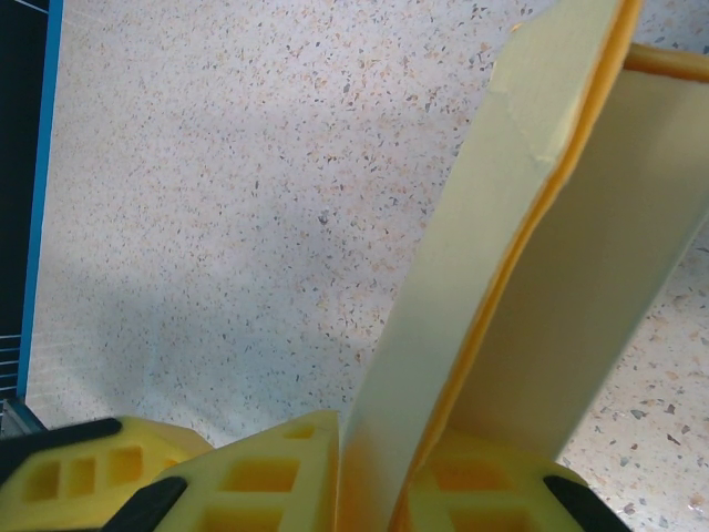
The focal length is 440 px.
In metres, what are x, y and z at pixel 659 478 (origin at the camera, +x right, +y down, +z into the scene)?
(0.104, 0.072, 0.148)

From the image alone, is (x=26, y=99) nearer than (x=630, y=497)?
No

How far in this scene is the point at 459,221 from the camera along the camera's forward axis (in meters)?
0.07

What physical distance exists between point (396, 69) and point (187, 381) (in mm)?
257

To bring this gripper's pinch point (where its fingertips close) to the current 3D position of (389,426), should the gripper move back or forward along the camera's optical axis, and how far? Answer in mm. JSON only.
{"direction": "back", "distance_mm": 21}

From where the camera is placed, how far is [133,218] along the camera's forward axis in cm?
38.3

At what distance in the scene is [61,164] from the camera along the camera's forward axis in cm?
49.1

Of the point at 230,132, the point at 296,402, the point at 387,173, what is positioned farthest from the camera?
the point at 230,132

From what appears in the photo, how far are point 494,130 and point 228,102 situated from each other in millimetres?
276

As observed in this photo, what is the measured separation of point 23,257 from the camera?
582 mm

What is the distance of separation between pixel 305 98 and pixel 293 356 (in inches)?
6.03

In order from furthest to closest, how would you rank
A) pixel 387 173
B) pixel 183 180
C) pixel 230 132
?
1. pixel 183 180
2. pixel 230 132
3. pixel 387 173

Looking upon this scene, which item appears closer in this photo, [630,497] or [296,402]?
[630,497]

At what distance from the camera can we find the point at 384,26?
223 mm

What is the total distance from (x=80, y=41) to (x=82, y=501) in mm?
518

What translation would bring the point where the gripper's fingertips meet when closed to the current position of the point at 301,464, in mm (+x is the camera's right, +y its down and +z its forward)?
(-10, -4, -25)

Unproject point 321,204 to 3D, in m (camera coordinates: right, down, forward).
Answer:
(-0.019, -0.037, 0.246)

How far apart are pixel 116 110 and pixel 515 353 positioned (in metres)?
0.46

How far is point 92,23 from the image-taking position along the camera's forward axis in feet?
1.48

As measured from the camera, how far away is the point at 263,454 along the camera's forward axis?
0.234ft

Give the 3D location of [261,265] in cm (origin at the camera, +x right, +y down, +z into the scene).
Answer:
(-6.0, -0.3, 27.6)

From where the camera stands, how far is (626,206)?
0.06 metres

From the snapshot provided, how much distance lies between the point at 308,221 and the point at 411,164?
7.2 cm

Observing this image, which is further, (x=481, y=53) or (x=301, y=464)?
(x=481, y=53)

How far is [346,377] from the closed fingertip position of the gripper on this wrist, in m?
0.14

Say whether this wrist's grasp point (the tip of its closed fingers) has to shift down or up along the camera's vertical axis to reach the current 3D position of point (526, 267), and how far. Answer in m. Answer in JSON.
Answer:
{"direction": "up", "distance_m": 0.035}

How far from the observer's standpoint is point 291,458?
70mm
